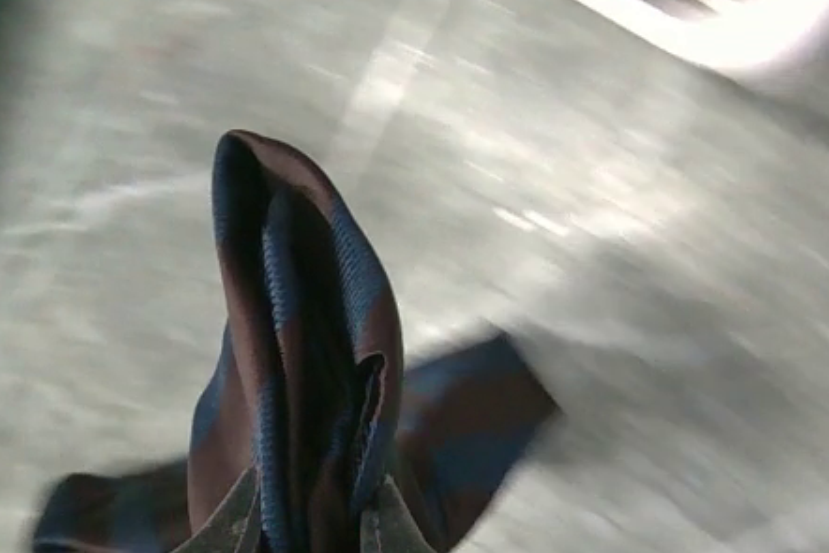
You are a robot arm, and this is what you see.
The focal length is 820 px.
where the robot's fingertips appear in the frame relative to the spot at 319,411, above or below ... below
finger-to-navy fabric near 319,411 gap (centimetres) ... 2.7
